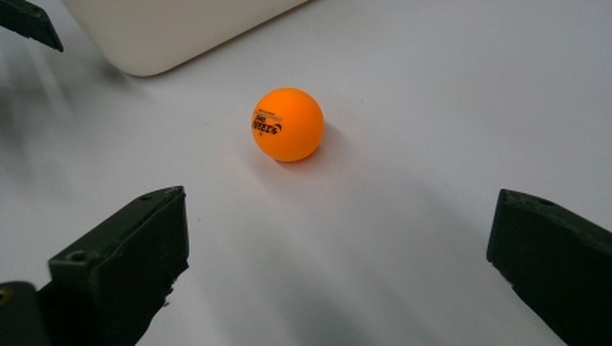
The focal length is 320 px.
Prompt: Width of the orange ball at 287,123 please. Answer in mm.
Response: 38 mm

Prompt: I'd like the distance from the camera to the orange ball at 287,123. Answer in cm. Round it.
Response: 16 cm

